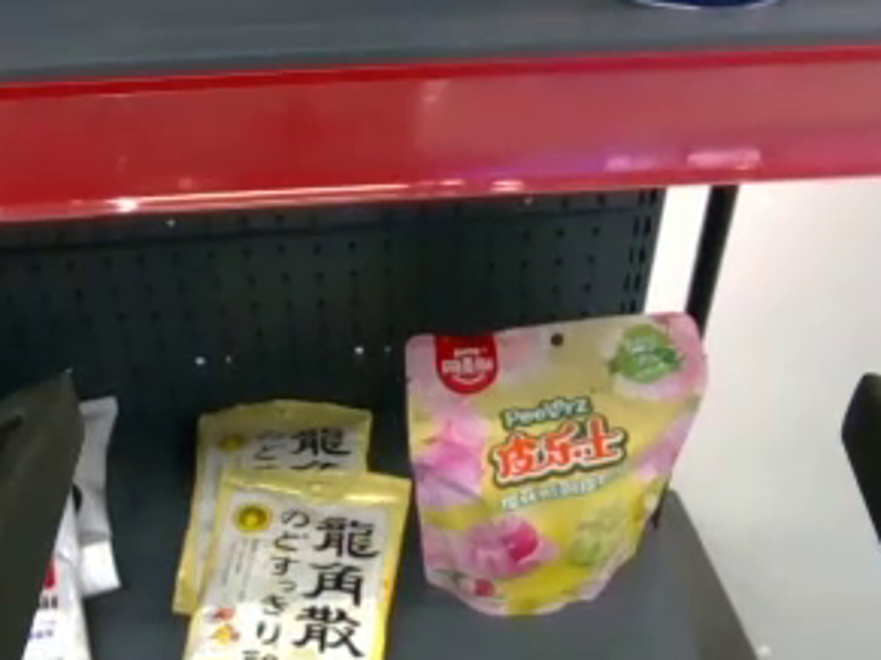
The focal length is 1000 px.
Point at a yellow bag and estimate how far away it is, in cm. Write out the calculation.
Location: (286, 625)
Opposite edges: (209, 582), (389, 609)
Size in pixels = √((389 - 209)² + (609 - 582)²) = 182 px
True size ≈ 11.8 cm
Distance from the camera = focal length × true size / size in pixels = 1000 × 11.8 / 182 = 64.8 cm
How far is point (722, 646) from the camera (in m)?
1.207
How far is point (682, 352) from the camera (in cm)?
56.0
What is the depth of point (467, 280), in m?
0.746
